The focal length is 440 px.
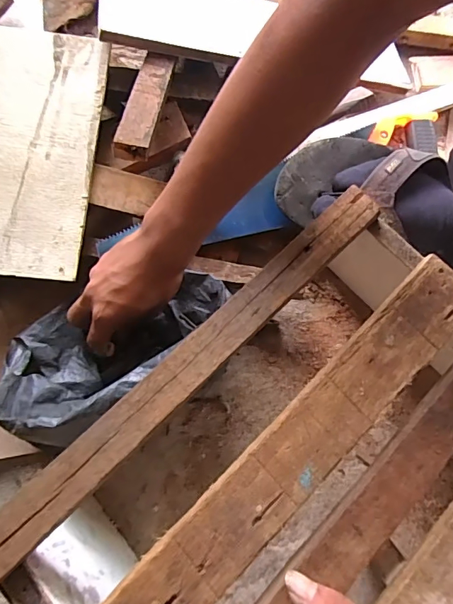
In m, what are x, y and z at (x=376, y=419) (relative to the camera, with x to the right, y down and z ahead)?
(0.102, 0.075, 0.310)

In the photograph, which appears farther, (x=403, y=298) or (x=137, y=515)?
(x=137, y=515)

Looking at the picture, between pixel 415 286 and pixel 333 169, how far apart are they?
188 millimetres

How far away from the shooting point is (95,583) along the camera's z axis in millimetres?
371

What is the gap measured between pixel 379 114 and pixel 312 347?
302 millimetres

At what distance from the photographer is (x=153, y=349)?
47.2 centimetres

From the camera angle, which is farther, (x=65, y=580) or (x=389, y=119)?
(x=389, y=119)

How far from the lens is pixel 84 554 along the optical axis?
38.2cm

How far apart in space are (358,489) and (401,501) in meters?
0.027

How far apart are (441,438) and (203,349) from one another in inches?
6.72

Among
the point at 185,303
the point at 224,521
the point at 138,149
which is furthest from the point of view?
the point at 185,303

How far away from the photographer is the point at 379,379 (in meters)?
0.316

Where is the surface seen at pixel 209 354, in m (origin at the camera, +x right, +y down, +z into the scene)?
(-0.011, 0.034, 0.326)

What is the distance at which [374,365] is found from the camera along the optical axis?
31.8cm

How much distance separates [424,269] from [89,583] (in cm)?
33.7

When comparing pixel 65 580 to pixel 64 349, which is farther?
pixel 64 349

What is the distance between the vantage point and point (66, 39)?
0.453 metres

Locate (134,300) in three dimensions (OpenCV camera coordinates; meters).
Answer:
(-0.078, -0.006, 0.391)

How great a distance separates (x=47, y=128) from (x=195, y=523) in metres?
0.391

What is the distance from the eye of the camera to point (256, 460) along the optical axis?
1.012 ft

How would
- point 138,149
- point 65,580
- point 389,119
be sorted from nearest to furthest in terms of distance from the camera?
point 65,580 → point 138,149 → point 389,119

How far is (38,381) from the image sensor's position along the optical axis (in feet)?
1.406

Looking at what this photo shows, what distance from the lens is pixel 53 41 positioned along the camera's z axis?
0.452m
